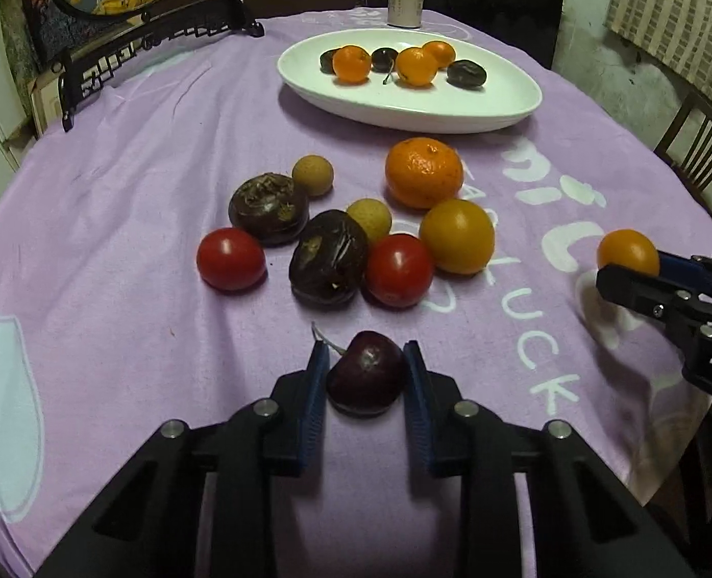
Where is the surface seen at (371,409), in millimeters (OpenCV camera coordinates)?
(6, 44, 109)

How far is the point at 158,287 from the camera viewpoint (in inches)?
5.58

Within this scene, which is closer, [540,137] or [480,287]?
[480,287]

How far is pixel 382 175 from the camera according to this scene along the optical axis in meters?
0.19

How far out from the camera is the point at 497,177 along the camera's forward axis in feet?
0.63

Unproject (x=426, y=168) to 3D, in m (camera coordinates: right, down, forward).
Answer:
(0.037, -0.062, 0.151)

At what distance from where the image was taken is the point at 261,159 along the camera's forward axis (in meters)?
0.20

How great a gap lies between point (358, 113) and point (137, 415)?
0.22 meters

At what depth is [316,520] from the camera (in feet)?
0.30

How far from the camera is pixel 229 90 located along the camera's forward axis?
0.858 ft

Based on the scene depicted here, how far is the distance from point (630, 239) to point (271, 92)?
0.31m

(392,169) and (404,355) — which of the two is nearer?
(404,355)

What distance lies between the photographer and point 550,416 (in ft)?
0.36

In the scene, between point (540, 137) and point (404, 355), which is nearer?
point (404, 355)

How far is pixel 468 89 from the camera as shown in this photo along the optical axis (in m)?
0.26

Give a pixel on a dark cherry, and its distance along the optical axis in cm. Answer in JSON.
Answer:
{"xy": [365, 373], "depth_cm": 10.6}

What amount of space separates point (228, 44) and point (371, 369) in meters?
0.58

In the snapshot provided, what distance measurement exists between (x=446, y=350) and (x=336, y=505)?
0.262 ft
